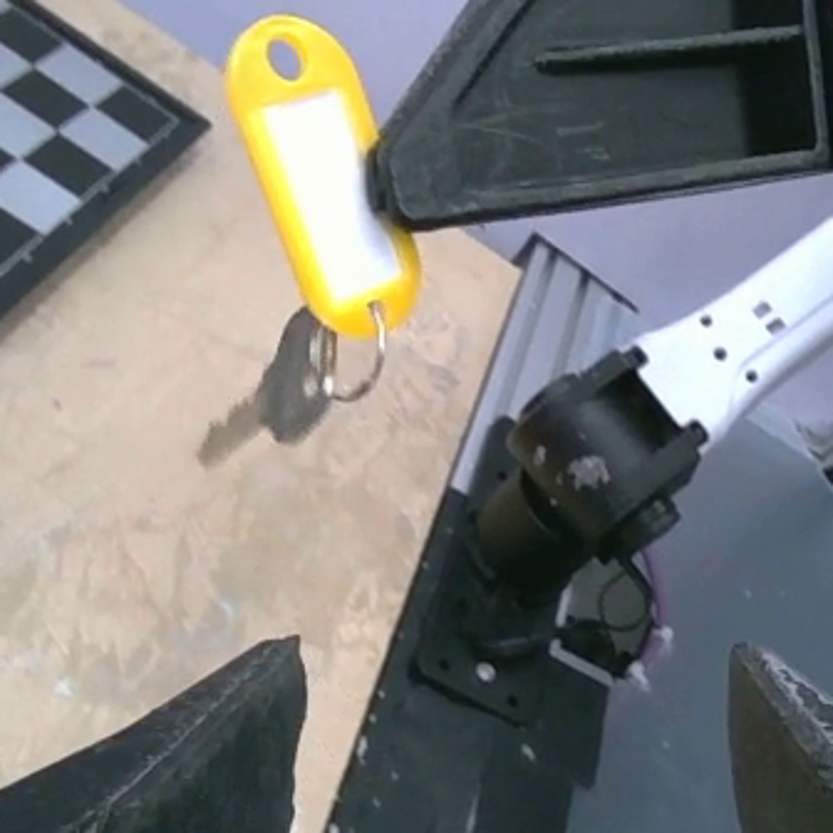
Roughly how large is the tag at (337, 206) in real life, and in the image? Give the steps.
Physical size ≈ 4.8 cm
Edges: (265, 17), (386, 332)
Apparent size = √((386 - 265)² + (332 - 17)²) = 337 px
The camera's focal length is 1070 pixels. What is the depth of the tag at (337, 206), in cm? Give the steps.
Depth = focal length · physical size / apparent size = 1070 · 4.8 / 337 = 15.2 cm
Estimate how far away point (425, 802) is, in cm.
49.2
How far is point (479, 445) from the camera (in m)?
0.652
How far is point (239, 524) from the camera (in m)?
0.524
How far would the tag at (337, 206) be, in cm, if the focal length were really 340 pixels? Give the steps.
Depth = focal length · physical size / apparent size = 340 · 4.8 / 337 = 4.8 cm
